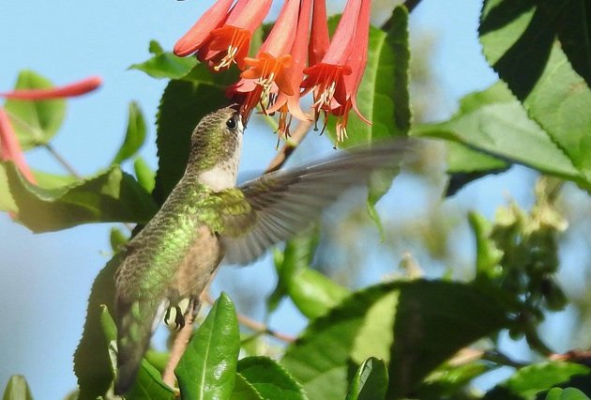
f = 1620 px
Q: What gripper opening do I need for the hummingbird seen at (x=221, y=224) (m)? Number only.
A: 0.025
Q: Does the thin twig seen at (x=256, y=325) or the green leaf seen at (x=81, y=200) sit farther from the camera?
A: thin twig
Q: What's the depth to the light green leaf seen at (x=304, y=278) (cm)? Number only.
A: 43.6
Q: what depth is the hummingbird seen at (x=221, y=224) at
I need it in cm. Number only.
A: 38.5
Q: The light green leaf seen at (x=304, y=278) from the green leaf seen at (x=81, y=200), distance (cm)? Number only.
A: 9.3
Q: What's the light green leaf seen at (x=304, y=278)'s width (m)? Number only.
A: 0.016
